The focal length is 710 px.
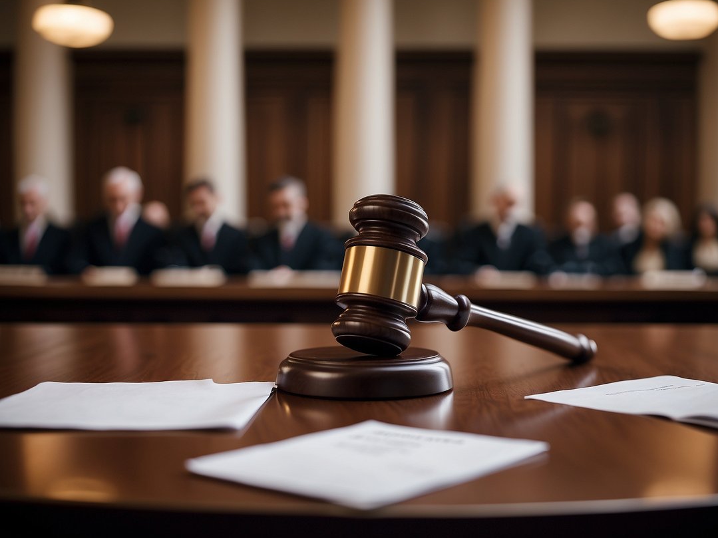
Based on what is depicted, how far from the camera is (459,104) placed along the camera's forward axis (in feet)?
31.4

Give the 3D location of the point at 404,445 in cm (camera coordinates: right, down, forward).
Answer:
(4, 15, 59)

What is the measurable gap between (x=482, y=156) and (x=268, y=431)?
7.74 m

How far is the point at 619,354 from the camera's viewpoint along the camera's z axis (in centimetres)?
128

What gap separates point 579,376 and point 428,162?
28.8ft

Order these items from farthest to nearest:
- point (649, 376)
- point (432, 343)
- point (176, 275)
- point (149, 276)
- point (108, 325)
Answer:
point (149, 276) > point (176, 275) > point (108, 325) > point (432, 343) > point (649, 376)

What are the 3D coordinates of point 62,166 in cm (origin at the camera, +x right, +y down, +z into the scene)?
(-346, -120, 838)

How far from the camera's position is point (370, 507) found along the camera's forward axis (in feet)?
1.47

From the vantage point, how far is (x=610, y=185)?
969cm

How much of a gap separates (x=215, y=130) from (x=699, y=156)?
20.7 ft

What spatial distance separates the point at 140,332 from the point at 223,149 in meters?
6.49

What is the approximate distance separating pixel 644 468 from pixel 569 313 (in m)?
2.81

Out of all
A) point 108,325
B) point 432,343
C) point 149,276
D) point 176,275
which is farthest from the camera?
point 149,276

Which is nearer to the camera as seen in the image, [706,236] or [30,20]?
[706,236]

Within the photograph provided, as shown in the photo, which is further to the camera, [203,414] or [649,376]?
[649,376]

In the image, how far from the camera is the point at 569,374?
3.43 feet

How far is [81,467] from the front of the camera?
1.80 ft

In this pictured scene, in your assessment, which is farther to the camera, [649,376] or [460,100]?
[460,100]

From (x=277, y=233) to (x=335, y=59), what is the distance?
401cm

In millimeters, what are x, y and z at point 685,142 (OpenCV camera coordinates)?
(4429, -1714, 9569)

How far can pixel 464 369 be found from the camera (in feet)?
3.57

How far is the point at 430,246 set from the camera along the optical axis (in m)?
6.57

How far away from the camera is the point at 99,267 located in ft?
20.0
